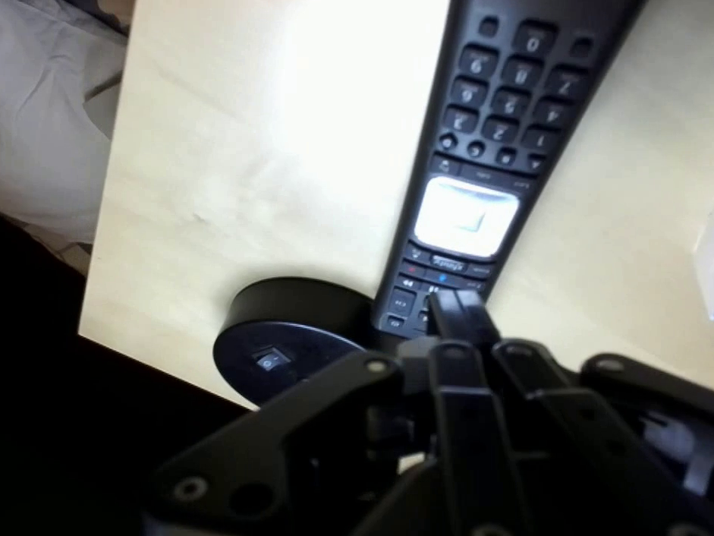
What's the as-the-crow-flies distance from the spot at pixel column 209, row 51 to the spot at pixel column 286, row 150?
(A) 8 cm
(B) 5 cm
Answer:
(B)
What's the as-the-crow-flies distance from the spot at pixel column 466, row 118 to the spot at pixel column 360, row 156?
(A) 3 cm
(B) 6 cm
Answer:
(B)
What's the as-the-crow-flies distance from the spot at pixel column 539, row 25 to the spot at pixel column 31, row 136?
(A) 159 cm
(B) 77 cm
Answer:
(B)
How far back from the lens is the spot at pixel column 539, row 25?
(A) 15 cm
(B) 8 cm
(C) 29 cm
Answer:
(A)
